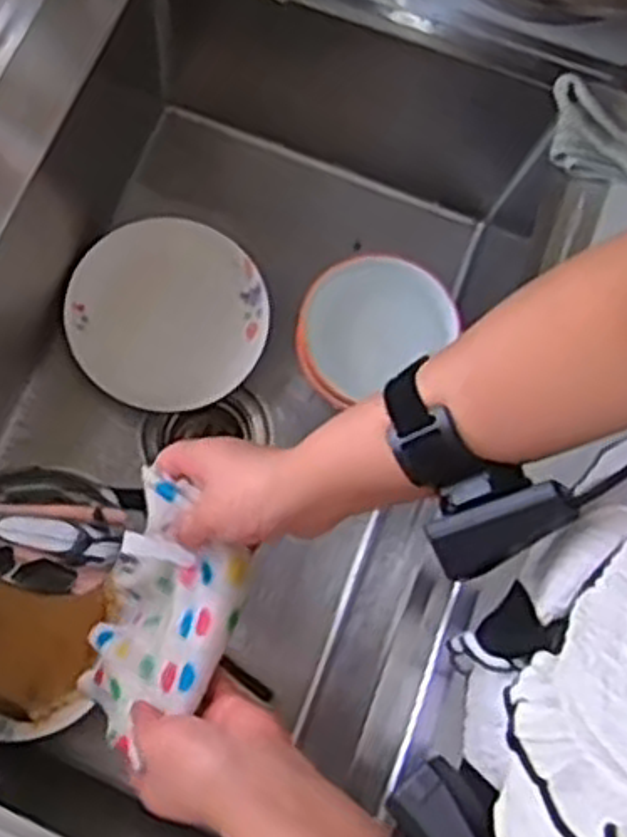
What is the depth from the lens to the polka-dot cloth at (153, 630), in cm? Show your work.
Opposite edges: (191, 489), (110, 743)
Physical span across the line of sight ≈ 16.7 cm
Apparent span = √((191 - 110)² + (743 - 489)²) = 267 px
Focal length ≈ 1000 px
Depth = focal length × physical span / apparent span = 1000 × 16.7 / 267 = 62.5 cm
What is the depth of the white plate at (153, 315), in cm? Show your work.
Opposite edges: (61, 315), (269, 315)
Physical span across the line of sight ≈ 18.3 cm
Apparent span = 269 - 61 = 208 px
Depth = focal length × physical span / apparent span = 1000 × 18.3 / 208 = 88.0 cm
